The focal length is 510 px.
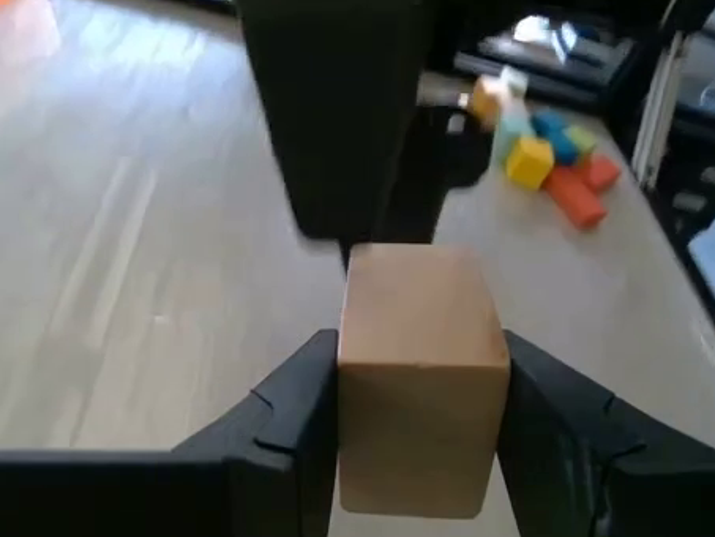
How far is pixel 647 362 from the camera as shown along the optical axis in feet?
1.17

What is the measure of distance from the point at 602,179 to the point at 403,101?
1.483ft

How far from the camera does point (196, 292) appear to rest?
28.8 centimetres

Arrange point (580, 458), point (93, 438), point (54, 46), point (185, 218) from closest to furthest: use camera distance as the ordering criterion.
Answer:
point (580, 458) < point (93, 438) < point (185, 218) < point (54, 46)

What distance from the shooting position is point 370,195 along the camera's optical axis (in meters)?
0.08

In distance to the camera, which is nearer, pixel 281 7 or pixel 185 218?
pixel 281 7

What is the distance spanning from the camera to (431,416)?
0.09 metres

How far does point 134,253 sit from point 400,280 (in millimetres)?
232

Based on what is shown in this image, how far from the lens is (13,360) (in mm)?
236

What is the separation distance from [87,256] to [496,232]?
0.933ft

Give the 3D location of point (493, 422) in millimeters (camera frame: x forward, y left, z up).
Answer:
(90, -24, -27)

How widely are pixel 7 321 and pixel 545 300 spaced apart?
329mm

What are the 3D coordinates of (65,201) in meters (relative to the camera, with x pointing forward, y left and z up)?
(0.302, 0.175, 0.040)

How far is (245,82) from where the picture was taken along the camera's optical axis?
43.1 cm

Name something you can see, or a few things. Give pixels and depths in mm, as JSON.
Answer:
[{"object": "tan block", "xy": [419, 373], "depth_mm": 85}]

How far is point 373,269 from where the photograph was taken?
109 millimetres

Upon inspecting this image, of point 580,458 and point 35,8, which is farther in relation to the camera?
point 35,8

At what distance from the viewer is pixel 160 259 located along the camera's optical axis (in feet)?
0.97
